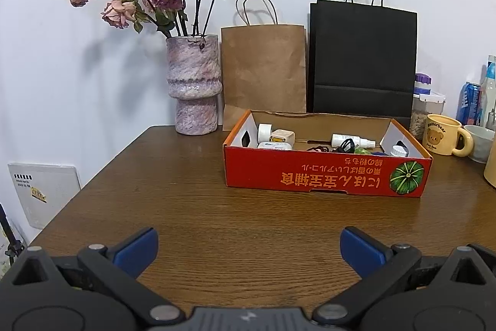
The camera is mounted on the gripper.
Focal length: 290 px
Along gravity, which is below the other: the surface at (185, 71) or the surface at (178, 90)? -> the surface at (178, 90)
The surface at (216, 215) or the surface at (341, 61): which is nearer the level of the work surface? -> the surface at (216, 215)
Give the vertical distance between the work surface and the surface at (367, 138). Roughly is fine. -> around 19 millimetres
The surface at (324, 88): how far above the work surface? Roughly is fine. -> around 119 millimetres
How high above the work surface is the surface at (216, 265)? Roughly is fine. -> around 0 millimetres
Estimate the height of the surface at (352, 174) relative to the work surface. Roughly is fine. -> around 38 millimetres
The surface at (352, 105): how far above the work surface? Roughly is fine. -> around 83 millimetres
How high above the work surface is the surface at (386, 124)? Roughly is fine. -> around 57 millimetres
